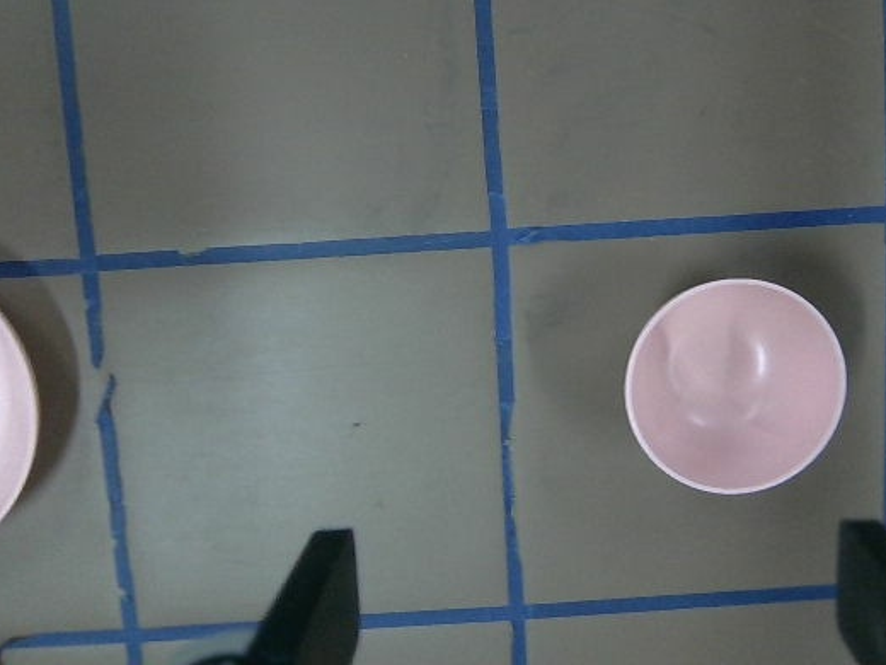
[request] Of the two sideways gaps around the small pink bowl at 736,379, is the gap to the left border the larger one?
[reply] yes
[request] Suppose a camera move to centre the small pink bowl at 736,379 is too small. Which side of centre will the small pink bowl at 736,379 still be on, left or right?
[reply] right
[request] Would a small pan to the left move the wide pale pink plate at 9,379 closer to the edge of the picture?
[reply] no
